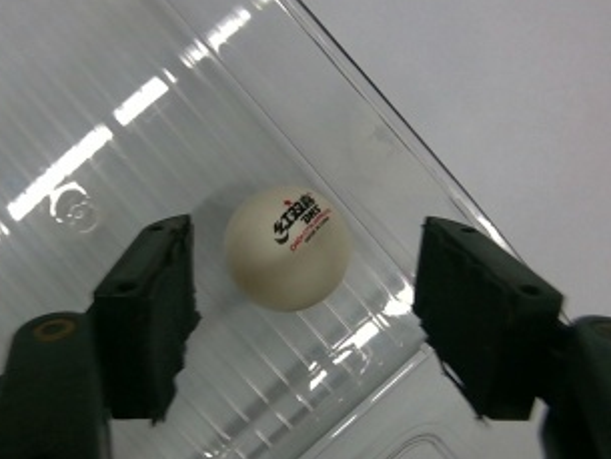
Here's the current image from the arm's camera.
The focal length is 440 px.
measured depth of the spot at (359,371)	170 millimeters
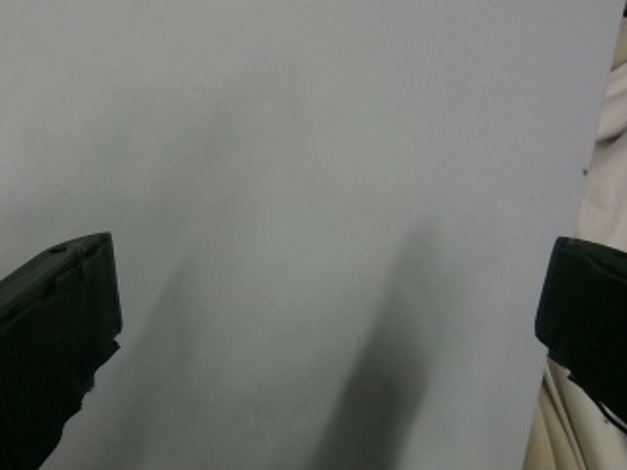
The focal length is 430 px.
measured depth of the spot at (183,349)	110 millimeters
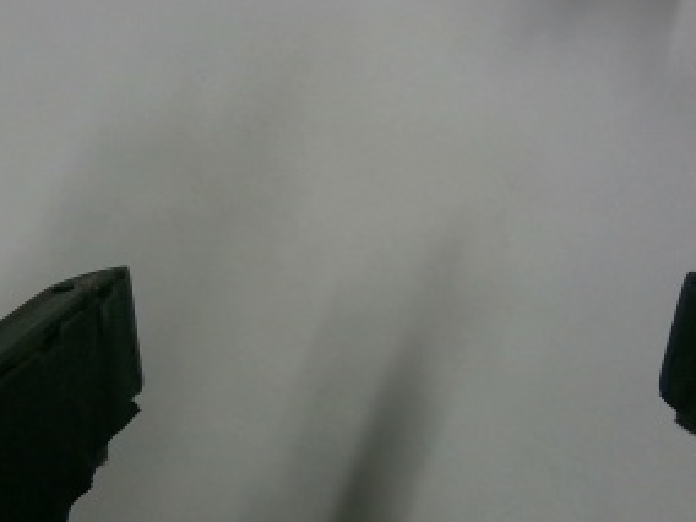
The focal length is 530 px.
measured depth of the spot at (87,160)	172 millimeters
